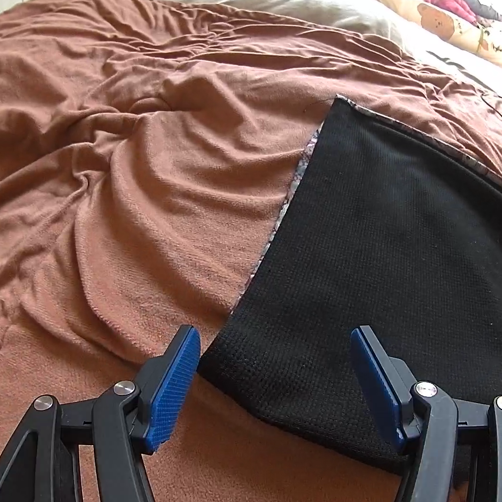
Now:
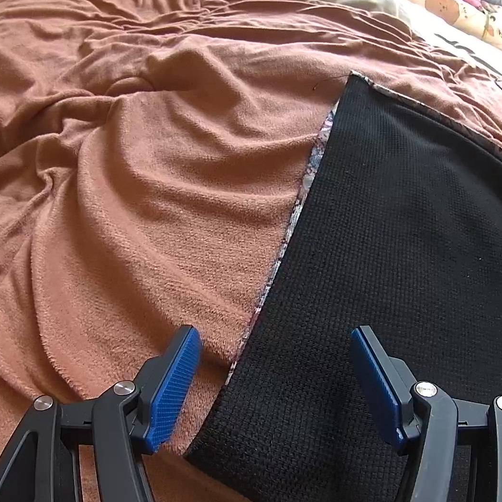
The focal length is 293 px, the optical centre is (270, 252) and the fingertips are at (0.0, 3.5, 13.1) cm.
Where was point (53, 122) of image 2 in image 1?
[86, 133]
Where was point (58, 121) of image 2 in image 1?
[90, 132]
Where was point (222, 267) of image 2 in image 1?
[226, 247]
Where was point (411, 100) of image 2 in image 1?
[388, 118]
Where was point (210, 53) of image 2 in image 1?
[218, 79]
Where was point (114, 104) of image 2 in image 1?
[139, 121]
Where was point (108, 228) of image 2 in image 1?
[141, 216]
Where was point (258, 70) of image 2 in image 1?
[258, 94]
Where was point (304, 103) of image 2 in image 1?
[295, 123]
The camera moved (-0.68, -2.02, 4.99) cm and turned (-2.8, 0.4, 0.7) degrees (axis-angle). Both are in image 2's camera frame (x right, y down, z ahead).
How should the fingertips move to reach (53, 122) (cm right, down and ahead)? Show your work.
In image 1: (86, 133)
Lens distortion: too large to triangulate
Depth by eye ≈ 17.9 cm
Right of the camera ≈ -18.4 cm
Down from the camera ≈ -11.1 cm
Offset = (right, down, depth) − fingertips = (-18.4, -11.1, 17.9) − (0.0, 3.5, 13.1) = (-18.4, -14.6, 4.8) cm
Between the fingers? no
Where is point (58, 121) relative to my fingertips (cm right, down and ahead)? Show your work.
In image 1: (90, 132)
Lens distortion: too large to triangulate
Depth by eye ≈ 18.1 cm
Right of the camera ≈ -18.1 cm
Down from the camera ≈ -11.2 cm
Offset = (right, down, depth) − fingertips = (-18.1, -11.2, 18.1) − (0.0, 3.5, 13.1) = (-18.1, -14.7, 5.0) cm
Between the fingers? no
